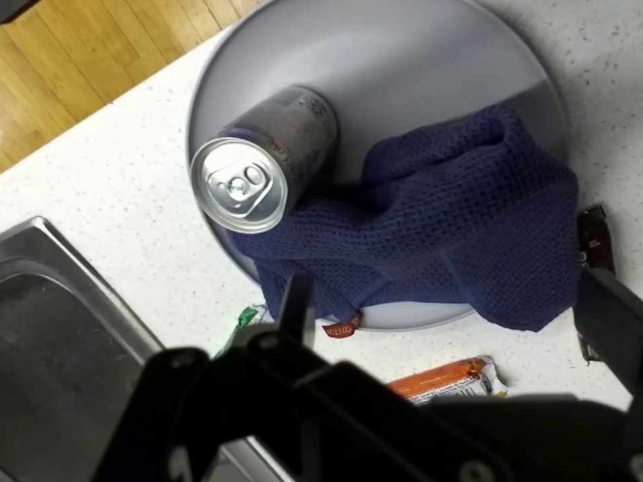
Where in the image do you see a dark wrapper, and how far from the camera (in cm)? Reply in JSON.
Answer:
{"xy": [598, 242], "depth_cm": 31.6}

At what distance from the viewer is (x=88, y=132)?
1.275 ft

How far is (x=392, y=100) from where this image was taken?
1.043ft

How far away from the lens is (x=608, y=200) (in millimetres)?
323

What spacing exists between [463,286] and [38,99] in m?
1.452

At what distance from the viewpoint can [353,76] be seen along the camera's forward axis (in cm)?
31.6

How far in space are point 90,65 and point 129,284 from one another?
107.7cm

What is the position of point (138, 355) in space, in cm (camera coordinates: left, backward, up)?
(18.6, -51.6, -11.7)

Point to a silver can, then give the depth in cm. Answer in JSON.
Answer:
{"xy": [268, 154], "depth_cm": 24.2}

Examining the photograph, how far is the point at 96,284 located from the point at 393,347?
283mm

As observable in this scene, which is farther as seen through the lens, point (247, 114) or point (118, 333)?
point (118, 333)

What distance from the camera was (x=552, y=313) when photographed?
33.7 centimetres

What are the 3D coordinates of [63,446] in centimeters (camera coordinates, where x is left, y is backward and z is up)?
(44.0, -87.5, -35.2)

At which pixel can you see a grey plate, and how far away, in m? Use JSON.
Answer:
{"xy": [384, 53], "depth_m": 0.303}

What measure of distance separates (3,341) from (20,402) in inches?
5.41

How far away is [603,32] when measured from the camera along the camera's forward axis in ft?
0.897

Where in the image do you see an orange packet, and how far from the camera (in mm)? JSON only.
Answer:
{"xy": [447, 379], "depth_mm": 419}

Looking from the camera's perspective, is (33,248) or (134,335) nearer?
(33,248)

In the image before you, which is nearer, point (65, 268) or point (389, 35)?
point (389, 35)

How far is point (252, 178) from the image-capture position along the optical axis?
0.253 metres

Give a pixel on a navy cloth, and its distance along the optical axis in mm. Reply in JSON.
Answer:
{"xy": [457, 221], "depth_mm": 249}

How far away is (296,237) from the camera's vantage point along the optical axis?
0.297m
